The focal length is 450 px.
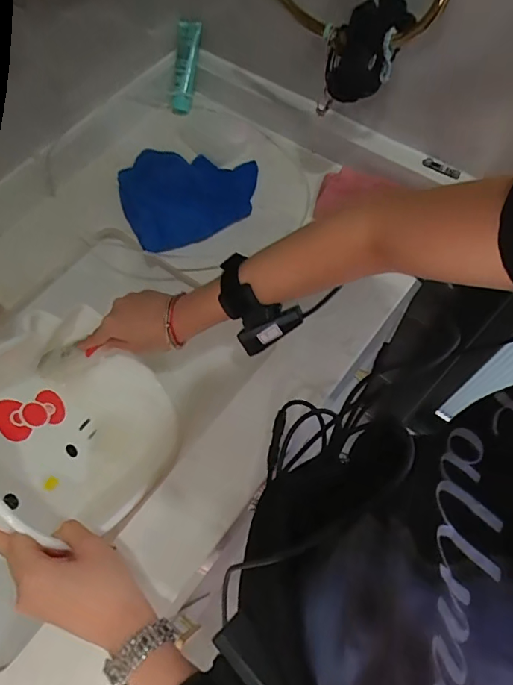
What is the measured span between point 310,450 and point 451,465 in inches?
9.65

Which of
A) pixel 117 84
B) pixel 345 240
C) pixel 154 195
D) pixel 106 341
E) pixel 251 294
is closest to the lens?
pixel 345 240

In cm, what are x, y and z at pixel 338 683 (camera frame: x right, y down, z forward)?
(4.7, 19.6, 25.9)

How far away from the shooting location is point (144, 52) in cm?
67.2

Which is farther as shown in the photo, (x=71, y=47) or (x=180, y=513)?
(x=71, y=47)

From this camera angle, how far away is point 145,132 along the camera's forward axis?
0.706 metres

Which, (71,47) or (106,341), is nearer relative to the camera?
(106,341)

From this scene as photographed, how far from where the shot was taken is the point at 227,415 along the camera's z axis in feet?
1.642

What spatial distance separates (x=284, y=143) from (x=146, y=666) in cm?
65.7

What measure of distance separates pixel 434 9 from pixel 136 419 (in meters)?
0.541

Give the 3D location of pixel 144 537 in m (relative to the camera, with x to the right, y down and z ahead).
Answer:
(-0.110, 0.191, 0.440)

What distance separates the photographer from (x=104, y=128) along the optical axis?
0.681 metres

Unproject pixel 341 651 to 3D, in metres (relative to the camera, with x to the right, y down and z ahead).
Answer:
(0.050, 0.183, 0.266)

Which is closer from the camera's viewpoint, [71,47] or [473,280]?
[473,280]

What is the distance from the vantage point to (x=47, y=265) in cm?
61.4

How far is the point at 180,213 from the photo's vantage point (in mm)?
581

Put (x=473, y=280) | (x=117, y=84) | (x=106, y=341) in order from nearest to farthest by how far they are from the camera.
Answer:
(x=473, y=280) → (x=106, y=341) → (x=117, y=84)

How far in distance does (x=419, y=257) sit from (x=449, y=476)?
0.538 ft

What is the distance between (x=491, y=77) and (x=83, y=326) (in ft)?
1.857

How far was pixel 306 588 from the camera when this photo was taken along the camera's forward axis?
0.349 meters

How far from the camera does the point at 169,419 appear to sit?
60.5 cm

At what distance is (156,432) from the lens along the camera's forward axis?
0.598 meters

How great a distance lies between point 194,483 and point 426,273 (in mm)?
309
